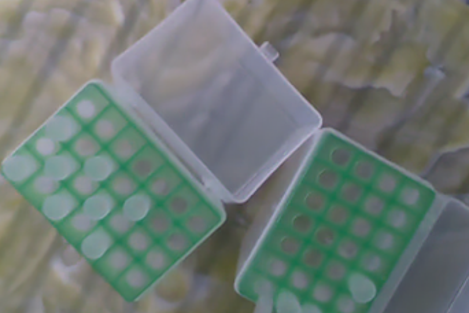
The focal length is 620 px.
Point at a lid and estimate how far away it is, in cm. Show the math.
Location: (206, 89)
Opposite edges: (152, 30), (279, 164)
Apparent size = sqrt((279 - 152)**2 + (164 - 30)**2) = 185 px
Actual size ~ 15.3 cm
Distance from the camera = focal length * actual size / apparent size = 620 * 15.3 / 185 = 51.3 cm
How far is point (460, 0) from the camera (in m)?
0.528
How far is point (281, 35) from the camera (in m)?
0.524
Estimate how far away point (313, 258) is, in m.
0.409
